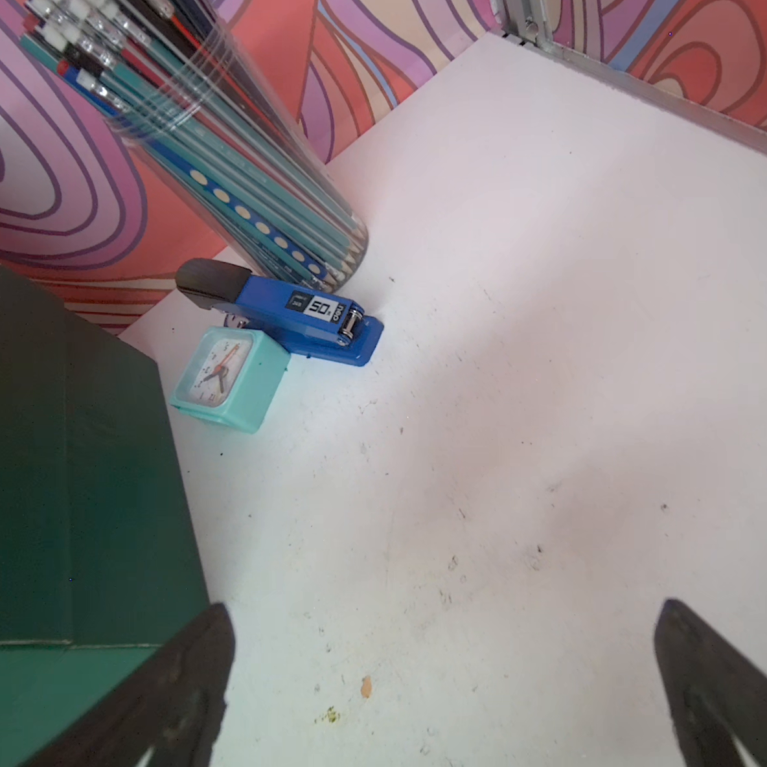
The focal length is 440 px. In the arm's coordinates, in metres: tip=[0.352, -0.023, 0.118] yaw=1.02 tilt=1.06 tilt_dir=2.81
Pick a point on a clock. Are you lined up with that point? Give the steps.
Clock: at (226, 379)
Where the gripper would land if lowered straight down: (545, 648)
Error right in the image ≈ -0.187 m
Error up in the image ≈ 0.142 m
Image right, in the arm's axes = (cos(yaw), sin(yaw)) = (cos(1.02), sin(1.02)) = (0.523, 0.852)
Image up, in the arm's axes = (-sin(yaw), cos(yaw)) = (-0.852, 0.523)
Move = error right × image right + error up × image up = -0.187 × (0.523, 0.852) + 0.142 × (-0.852, 0.523) = (-0.219, -0.085) m
Target = tip + move = (0.352, -0.023) + (-0.219, -0.085) = (0.133, -0.108) m
Distance to move = √((-0.219)² + (-0.085)²) = 0.235 m
Lined up (within 0.02 m)? 0.235 ≥ 0.02, so no
